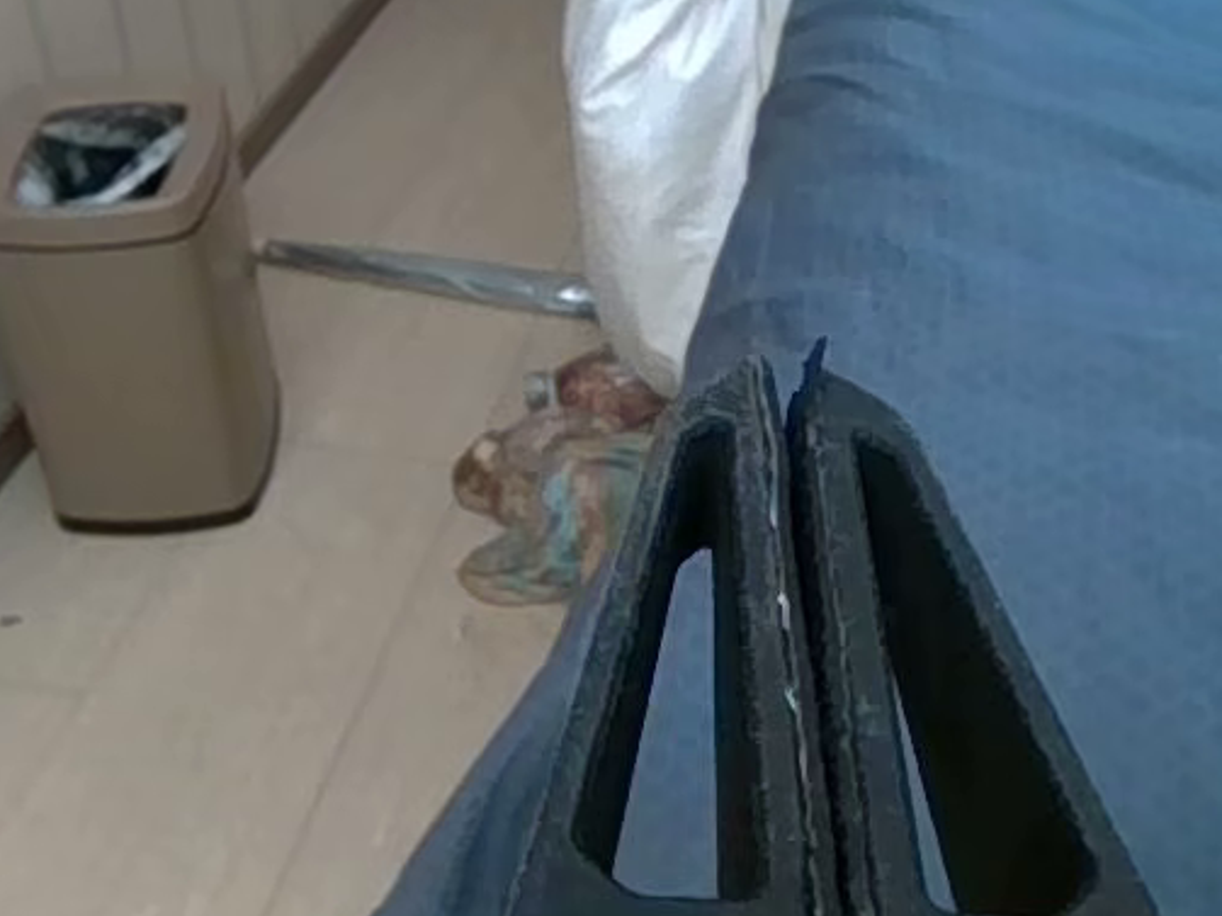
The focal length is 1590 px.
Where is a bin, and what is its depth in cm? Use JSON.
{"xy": [125, 297], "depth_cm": 97.1}
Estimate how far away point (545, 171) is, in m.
1.43
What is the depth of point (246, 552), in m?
1.05
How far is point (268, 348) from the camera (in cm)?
110.2
